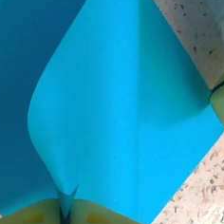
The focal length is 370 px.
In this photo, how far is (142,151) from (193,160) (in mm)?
27

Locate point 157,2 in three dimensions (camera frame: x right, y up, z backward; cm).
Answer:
(1.8, 4.5, -15.2)

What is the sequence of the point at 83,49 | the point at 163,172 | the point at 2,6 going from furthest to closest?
the point at 163,172 → the point at 2,6 → the point at 83,49

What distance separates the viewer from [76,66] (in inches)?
3.65

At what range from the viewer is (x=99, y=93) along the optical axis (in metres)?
0.097

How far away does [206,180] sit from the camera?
168 mm

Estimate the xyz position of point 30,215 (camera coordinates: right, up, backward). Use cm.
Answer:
(-1.8, -2.2, -8.1)

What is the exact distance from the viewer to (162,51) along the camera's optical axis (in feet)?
0.501

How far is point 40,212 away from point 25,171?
39 millimetres

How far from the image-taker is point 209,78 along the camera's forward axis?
6.62 inches

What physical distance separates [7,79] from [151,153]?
0.215 feet

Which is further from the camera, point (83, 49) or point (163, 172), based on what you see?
point (163, 172)

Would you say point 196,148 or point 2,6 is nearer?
point 2,6

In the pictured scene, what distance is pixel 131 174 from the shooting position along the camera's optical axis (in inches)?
4.37

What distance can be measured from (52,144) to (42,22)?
5.0 cm

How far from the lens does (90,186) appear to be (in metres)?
0.100

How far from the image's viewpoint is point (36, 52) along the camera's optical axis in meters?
0.121

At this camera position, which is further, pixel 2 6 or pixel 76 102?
pixel 2 6

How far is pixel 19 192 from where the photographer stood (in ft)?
0.393

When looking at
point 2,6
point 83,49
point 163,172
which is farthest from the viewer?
point 163,172

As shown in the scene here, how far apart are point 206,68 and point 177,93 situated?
0.80 inches

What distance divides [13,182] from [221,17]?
0.117 meters

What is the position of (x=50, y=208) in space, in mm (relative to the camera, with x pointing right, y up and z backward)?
(-14, -22, -84)
